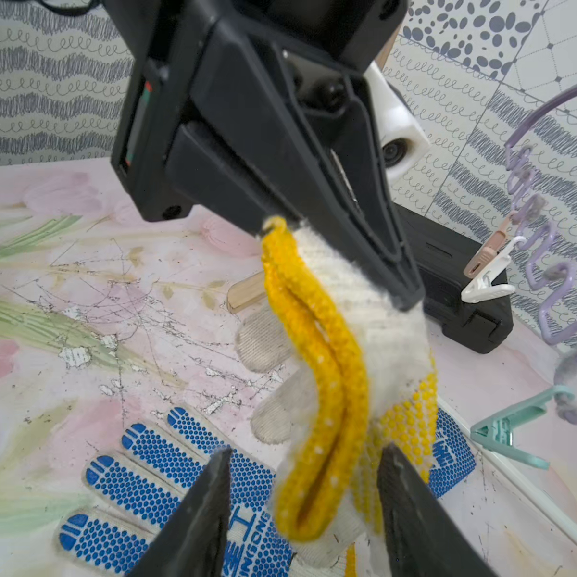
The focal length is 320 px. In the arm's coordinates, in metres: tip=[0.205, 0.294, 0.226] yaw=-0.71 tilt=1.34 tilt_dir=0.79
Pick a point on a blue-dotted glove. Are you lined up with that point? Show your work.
Blue-dotted glove: at (141, 482)
Where the gripper would land if lowered straight down: (304, 466)
Offset right in the picture ≈ -0.076 m
Offset up in the picture ≈ 0.058 m (measured in the arm's xy plane; from this camera angle, the point appears below the landing spot)
Picture right, in the arm's axes = (cos(yaw), sin(yaw)) = (cos(-0.71), sin(-0.71)) = (0.758, -0.652)
Picture up, in the arm's axes = (-sin(yaw), cos(yaw)) = (0.652, 0.758)
Move = offset right × picture right + offset up × picture up = -0.076 × (0.758, -0.652) + 0.058 × (0.652, 0.758) = (-0.020, 0.094) m
Goal = tip + move = (0.205, 0.294) + (-0.020, 0.094) = (0.185, 0.388) m
Distance to move = √((-0.020)² + 0.094²) = 0.096 m
Lined up (within 0.02 m)? 0.096 ≥ 0.02, so no
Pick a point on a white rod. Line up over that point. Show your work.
White rod: at (542, 501)
Where the gripper would land if lowered straight down: (304, 466)
Offset right in the picture ≈ 0.307 m
Offset up in the picture ≈ 0.077 m (measured in the arm's xy plane; from this camera angle, the point appears below the landing spot)
Picture right, in the arm's axes = (cos(yaw), sin(yaw)) = (cos(-0.71), sin(-0.71)) = (0.758, -0.652)
Picture up, in the arm's axes = (-sin(yaw), cos(yaw)) = (0.652, 0.758)
Move = offset right × picture right + offset up × picture up = 0.307 × (0.758, -0.652) + 0.077 × (0.652, 0.758) = (0.283, -0.142) m
Goal = tip + move = (0.205, 0.294) + (0.283, -0.142) = (0.488, 0.152) m
Distance to move = √(0.283² + (-0.142)²) = 0.317 m
Lined up to begin with (within 0.02 m)? 0.317 ≥ 0.02, so no
